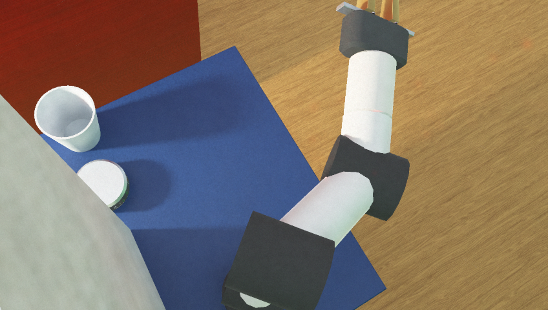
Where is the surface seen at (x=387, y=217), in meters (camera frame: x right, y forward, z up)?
(0.124, 0.546, -0.068)

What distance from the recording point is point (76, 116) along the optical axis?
2.825 feet

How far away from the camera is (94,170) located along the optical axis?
81.4cm

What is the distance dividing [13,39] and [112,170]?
1.026 feet

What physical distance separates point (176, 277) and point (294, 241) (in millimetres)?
425

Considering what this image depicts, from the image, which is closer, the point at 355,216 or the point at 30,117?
the point at 355,216

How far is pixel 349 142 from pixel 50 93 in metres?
0.500

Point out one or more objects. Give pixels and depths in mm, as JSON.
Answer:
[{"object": "cup", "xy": [68, 117], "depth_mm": 853}, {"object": "can", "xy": [106, 181], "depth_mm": 810}]

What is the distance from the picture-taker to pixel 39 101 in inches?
30.38

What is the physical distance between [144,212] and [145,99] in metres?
0.207

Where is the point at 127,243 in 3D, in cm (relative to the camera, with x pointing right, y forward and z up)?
(-20.2, 68.8, -12.2)

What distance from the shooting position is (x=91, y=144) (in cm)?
84.2

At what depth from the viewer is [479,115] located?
5.792 feet

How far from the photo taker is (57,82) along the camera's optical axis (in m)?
1.071

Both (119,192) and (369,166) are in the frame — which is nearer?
(369,166)

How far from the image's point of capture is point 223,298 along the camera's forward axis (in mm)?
666

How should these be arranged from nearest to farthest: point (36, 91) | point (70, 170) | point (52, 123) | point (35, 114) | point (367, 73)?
1. point (70, 170)
2. point (367, 73)
3. point (35, 114)
4. point (52, 123)
5. point (36, 91)

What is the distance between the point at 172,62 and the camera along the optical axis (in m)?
1.256
